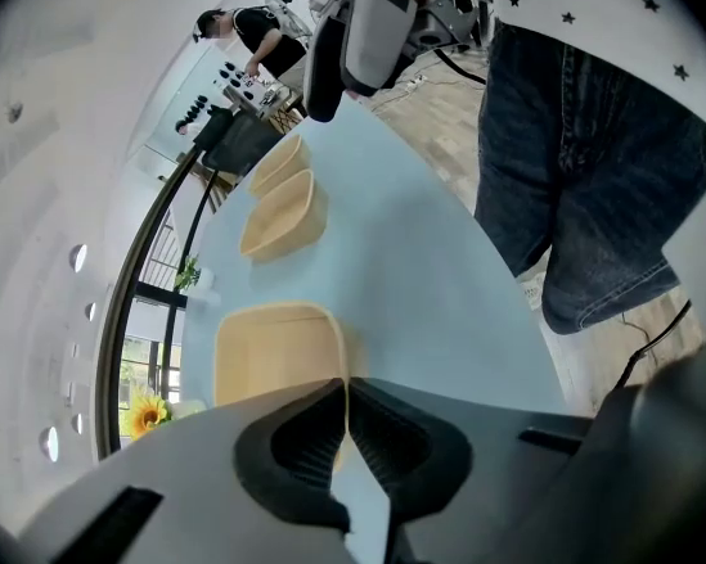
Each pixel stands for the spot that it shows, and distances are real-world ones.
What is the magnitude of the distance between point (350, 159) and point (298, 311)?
0.920ft

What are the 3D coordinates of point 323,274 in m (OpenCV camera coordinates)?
(-0.038, -0.010, 0.245)

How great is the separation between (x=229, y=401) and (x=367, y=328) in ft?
0.53

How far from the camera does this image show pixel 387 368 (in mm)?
167

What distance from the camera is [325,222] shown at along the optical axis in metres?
0.27

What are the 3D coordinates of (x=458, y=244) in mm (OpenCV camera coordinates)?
(99, -35, 170)

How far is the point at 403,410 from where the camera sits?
0.226 feet

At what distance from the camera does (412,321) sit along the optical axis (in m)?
0.17

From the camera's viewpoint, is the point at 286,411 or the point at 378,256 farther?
the point at 378,256

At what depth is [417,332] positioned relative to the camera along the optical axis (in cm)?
16.5

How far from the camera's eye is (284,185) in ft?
0.96

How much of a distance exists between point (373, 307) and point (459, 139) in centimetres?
150.7

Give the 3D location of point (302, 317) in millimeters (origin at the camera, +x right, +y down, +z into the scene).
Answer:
(-42, 31, 158)

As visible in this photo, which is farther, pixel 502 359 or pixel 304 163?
pixel 304 163

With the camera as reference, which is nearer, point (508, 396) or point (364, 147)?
point (508, 396)

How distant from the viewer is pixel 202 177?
256.8 centimetres

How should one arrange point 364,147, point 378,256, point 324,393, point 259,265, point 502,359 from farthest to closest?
point 259,265
point 364,147
point 378,256
point 502,359
point 324,393

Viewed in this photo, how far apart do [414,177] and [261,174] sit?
398mm

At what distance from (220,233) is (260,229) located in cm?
33.9

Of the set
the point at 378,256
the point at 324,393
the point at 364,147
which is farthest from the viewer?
the point at 364,147

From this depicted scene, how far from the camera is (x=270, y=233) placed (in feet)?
1.12

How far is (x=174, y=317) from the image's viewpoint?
23.17 inches

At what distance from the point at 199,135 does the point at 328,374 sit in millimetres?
1661
